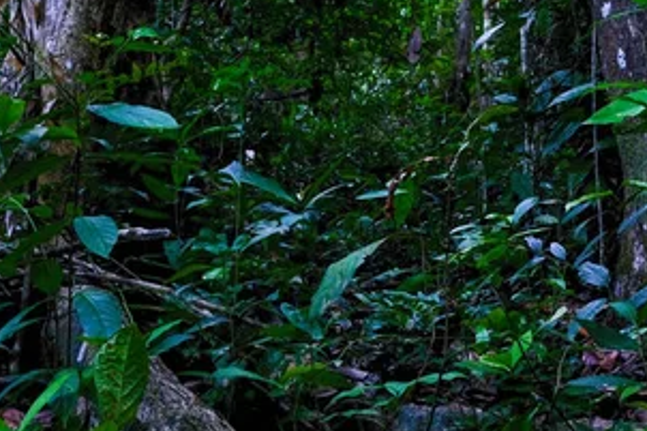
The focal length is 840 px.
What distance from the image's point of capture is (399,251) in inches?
147

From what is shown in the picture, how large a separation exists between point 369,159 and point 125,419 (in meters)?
3.69

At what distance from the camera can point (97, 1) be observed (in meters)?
2.94

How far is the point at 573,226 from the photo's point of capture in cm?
318

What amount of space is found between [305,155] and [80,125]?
116 inches

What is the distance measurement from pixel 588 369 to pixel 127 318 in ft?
4.56

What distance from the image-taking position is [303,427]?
203cm

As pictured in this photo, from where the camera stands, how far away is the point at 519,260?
2.31 metres

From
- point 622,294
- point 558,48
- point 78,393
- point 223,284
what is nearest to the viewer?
point 78,393

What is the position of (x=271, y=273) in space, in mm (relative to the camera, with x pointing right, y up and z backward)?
(-136, -150, -2186)

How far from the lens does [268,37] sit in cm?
498

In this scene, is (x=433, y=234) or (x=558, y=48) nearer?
(x=433, y=234)

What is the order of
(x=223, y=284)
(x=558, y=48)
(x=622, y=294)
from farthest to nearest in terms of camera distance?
(x=558, y=48) → (x=622, y=294) → (x=223, y=284)

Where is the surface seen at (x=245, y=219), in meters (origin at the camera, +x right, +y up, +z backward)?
(-0.23, -0.01, -2.49)

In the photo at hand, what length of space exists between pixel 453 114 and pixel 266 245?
6.42 feet

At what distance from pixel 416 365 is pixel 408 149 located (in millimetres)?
2276

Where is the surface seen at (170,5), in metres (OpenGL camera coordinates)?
(-0.88, 1.21, -4.83)

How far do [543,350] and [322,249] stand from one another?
1.30 meters

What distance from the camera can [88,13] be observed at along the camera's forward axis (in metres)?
2.91

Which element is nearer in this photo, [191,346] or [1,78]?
[191,346]

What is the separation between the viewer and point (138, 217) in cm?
281

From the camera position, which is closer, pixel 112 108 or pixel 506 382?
pixel 112 108

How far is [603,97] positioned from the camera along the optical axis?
309cm
